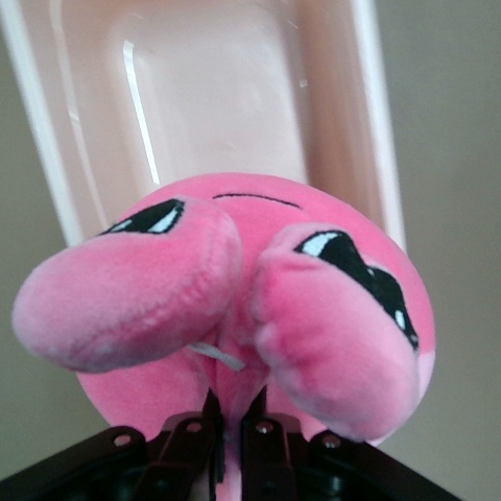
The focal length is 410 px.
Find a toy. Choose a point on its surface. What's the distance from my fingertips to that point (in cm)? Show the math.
Where the fingertips would meet: at (242, 399), depth ≈ 16.4 cm
Toy: at (235, 284), depth ≈ 12.0 cm
Ahead = object depth − fingertip depth = 12.0 − 16.4 = -4.4 cm
Right of the fingertips ≈ 0.1 cm
Down from the fingertips ≈ -5.0 cm
Straight-line distance = √(ahead² + right² + down²) = √((-4.4)² + 0.1² + (-5.0)²) = 6.7 cm
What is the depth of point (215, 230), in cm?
11.8
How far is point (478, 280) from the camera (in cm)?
44.6
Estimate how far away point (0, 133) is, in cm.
40.0
